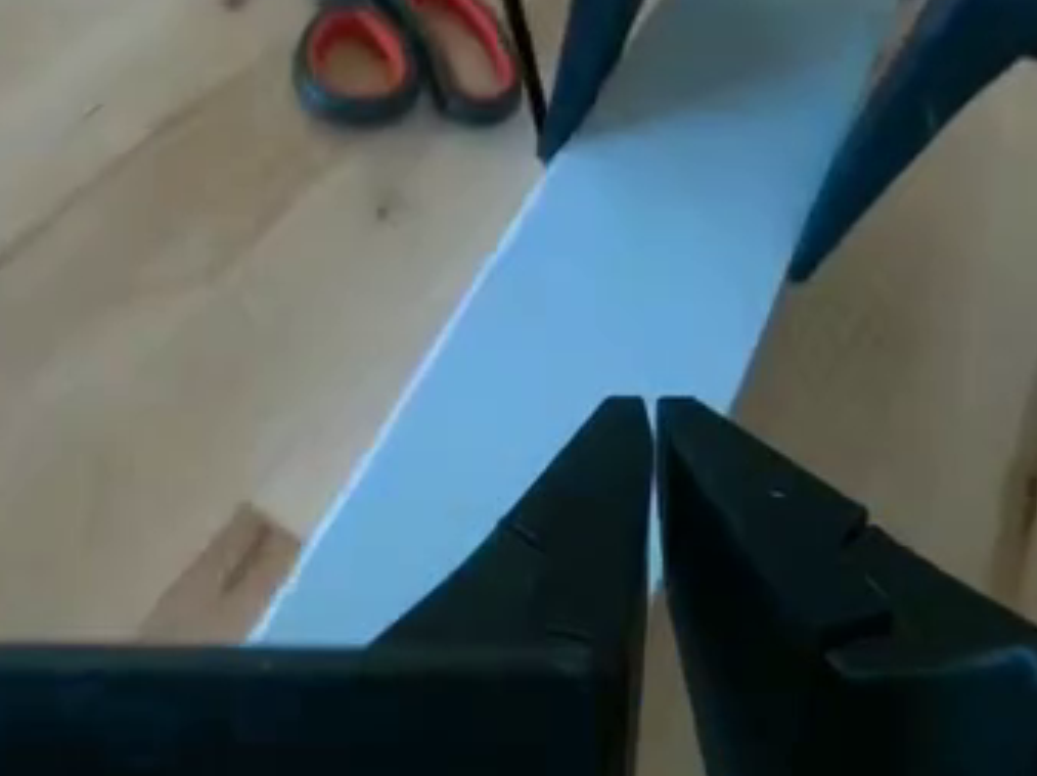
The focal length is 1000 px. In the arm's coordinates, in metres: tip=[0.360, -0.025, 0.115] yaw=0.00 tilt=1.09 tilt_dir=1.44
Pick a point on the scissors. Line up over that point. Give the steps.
Scissors: pixel (369, 4)
Where the gripper would land: (455, 765)
Offset right in the picture ≈ -0.047 m
Offset up in the picture ≈ 0.225 m
Picture right, in the arm's axes = (cos(yaw), sin(yaw)) = (cos(0.00), sin(0.00)) = (1.000, 0.000)
Picture up, in the arm's axes = (-sin(yaw), cos(yaw)) = (0.000, 1.000)
Move = offset right × picture right + offset up × picture up = -0.047 × (1.000, 0.000) + 0.225 × (0.000, 1.000) = (-0.047, 0.225) m
Goal = tip + move = (0.360, -0.025) + (-0.047, 0.225) = (0.313, 0.200) m
Distance to move = √((-0.047)² + 0.225²) = 0.230 m
Lined up to begin with (within 0.02 m)? 0.230 ≥ 0.02, so no
